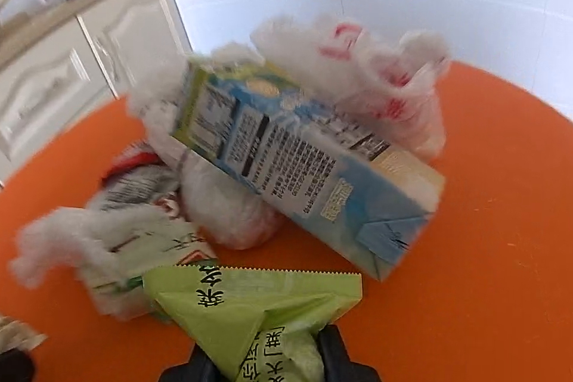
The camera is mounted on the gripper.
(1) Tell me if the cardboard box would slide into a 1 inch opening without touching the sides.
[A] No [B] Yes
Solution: A
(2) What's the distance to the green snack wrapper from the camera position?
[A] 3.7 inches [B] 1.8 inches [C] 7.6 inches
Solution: A
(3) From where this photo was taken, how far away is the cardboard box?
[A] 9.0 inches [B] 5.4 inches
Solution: B
